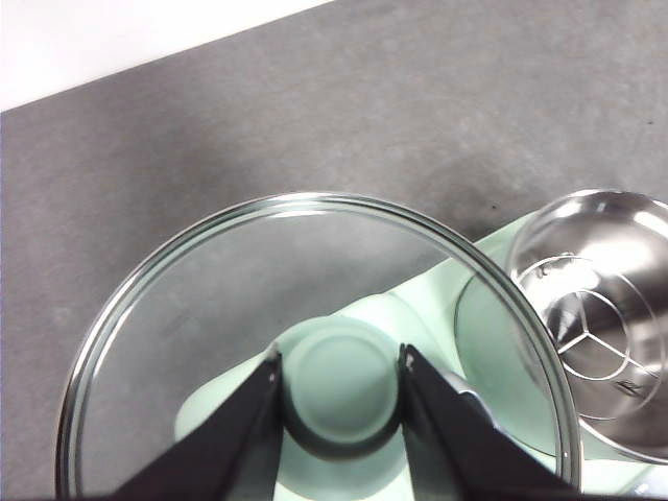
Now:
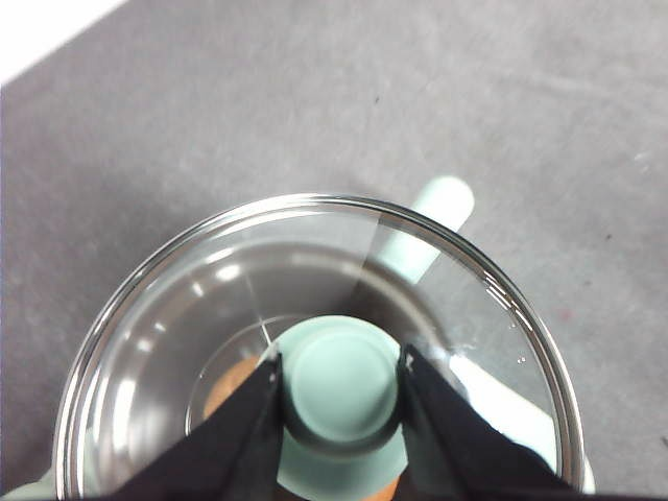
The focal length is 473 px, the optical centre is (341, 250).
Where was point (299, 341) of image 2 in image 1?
moved
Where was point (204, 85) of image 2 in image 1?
[510, 54]
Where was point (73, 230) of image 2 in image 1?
[386, 131]
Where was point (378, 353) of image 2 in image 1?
moved
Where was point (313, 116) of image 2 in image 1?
[594, 114]
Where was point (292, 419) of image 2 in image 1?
on the gripper
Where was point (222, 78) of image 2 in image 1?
[526, 54]
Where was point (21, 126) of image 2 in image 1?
[362, 33]
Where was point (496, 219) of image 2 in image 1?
out of view
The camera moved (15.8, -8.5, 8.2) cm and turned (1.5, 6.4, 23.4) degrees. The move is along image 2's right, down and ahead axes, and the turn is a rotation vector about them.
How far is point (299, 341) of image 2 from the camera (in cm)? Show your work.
In image 1: it moved, so can't triangulate
Depth ≈ 11.5 cm
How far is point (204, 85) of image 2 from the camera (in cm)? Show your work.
In image 1: (510, 54)
Lens distortion: small
Corrected for the turn = (510, 54) rotated by (-1.5, -6.4, -23.4) degrees = (367, 34)
Disparity in x = 367 - 204 = 163 px
Pixels from centre = 367 - 341 = 26 px
Depth = (focal length × move right - pixels from centre × move ahead) / disparity = (473 × 15.8 - 26 × 8.2) / 163 = (7473.4 - 213.2) / 163 = 7260.2 / 163 = 44.5 cm
